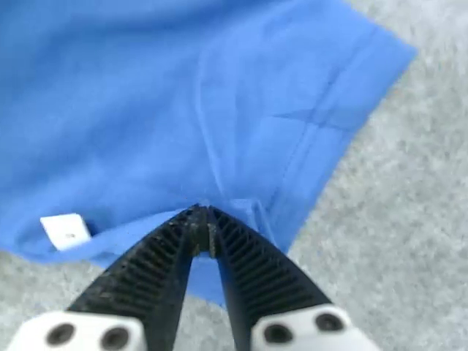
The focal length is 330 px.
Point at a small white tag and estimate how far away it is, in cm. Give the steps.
Position in the image: (67, 232)
Edges: (48, 236), (83, 221)
Apparent size = sqrt((83 - 48)**2 + (236 - 221)**2) = 38 px
Actual size ~ 1.9 cm
Depth = focal length * actual size / apparent size = 330 * 1.9 / 38 = 16.5 cm
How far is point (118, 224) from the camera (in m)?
0.160
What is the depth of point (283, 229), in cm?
17.2
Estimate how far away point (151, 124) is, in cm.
15.5
